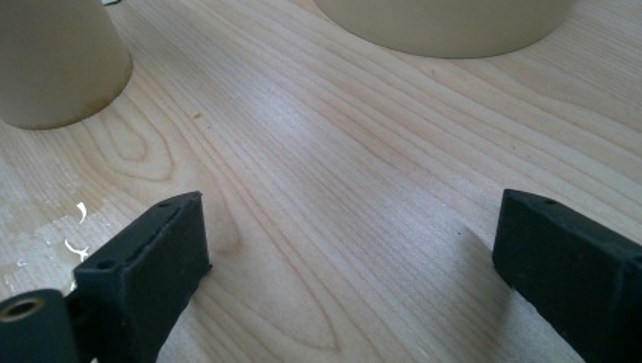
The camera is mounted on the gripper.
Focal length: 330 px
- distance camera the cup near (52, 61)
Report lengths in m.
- 0.104 metres
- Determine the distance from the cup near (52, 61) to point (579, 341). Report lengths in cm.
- 15.7 centimetres
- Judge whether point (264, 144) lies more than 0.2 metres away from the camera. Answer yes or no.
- no
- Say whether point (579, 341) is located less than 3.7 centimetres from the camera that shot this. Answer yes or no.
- no
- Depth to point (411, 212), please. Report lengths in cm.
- 10.5 centimetres
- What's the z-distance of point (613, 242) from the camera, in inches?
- 2.3 inches
